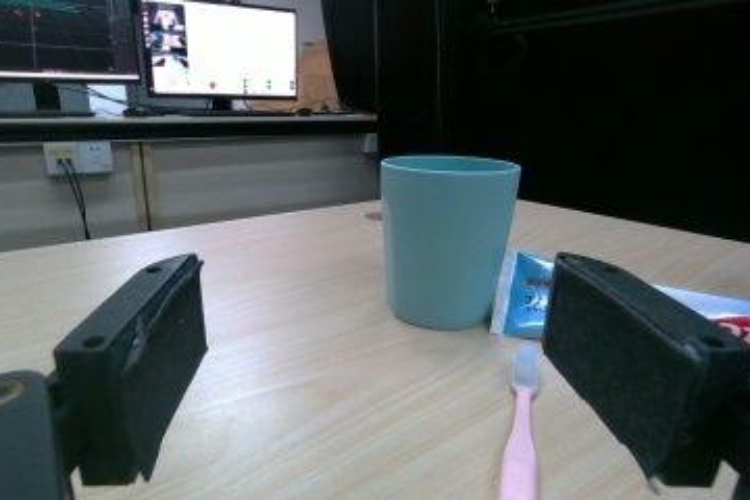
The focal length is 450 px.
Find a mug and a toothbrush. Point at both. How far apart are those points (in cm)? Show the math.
Mug: at (448, 240), depth ≈ 26.0 cm
Toothbrush: at (521, 423), depth ≈ 19.8 cm
Difference across the image ≈ 8.4 cm
Depth difference = 26.0 − 19.8 = 6.2 cm
Total distance = √(difference across the image² + depth difference²) = √(8.4² + 6.2²) = 10.4 cm
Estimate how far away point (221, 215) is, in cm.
156.3
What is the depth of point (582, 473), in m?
0.175
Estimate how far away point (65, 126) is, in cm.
102.9
